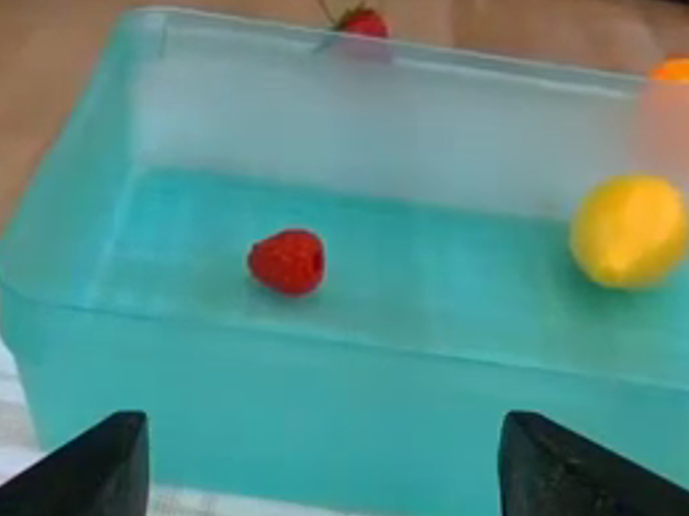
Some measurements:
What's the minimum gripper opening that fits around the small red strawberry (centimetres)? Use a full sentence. The breadth of the small red strawberry is about 2.8 cm.
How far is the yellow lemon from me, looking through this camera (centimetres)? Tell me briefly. The camera depth at the yellow lemon is 31.4 cm.
